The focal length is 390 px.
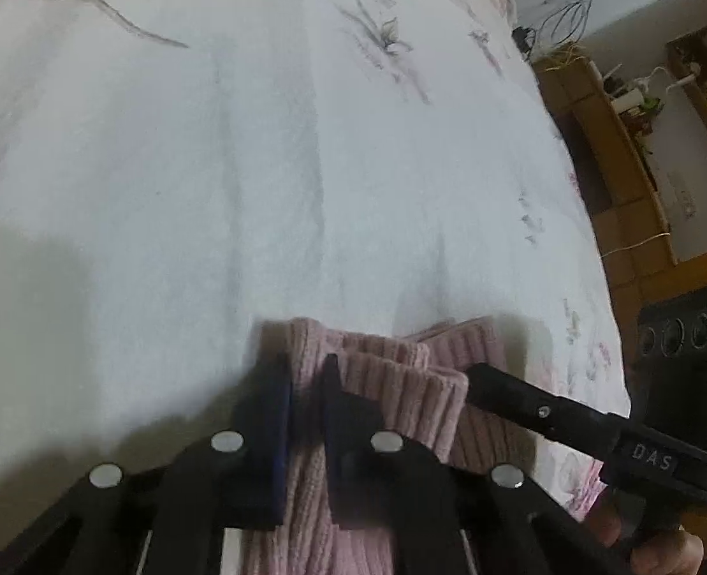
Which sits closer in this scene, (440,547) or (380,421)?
(440,547)

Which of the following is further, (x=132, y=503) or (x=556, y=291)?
(x=556, y=291)

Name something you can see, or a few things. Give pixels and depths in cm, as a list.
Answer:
- pink ribbed sweater [322,568]: 9.0 cm
- white floral bedspread [188,160]: 9.4 cm

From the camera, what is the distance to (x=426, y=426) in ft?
0.365

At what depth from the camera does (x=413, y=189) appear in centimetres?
17.3

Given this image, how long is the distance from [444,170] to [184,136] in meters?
0.145

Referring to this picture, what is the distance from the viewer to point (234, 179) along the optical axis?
0.104m

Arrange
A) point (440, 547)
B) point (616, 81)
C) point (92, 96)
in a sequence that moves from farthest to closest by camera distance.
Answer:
point (616, 81) → point (92, 96) → point (440, 547)

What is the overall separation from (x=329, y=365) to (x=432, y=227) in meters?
0.094

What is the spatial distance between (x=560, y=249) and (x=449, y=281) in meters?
0.215

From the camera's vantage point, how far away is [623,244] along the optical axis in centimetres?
132.0

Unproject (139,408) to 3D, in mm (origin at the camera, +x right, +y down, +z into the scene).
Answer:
(-44, 26, 71)

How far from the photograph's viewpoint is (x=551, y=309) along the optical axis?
0.262 metres

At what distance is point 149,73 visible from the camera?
8.9 centimetres

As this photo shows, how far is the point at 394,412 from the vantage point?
112mm

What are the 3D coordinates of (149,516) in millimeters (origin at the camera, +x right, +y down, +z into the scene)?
(-37, 44, 58)

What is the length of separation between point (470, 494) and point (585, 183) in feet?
5.841

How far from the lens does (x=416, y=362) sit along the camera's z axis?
4.70 inches
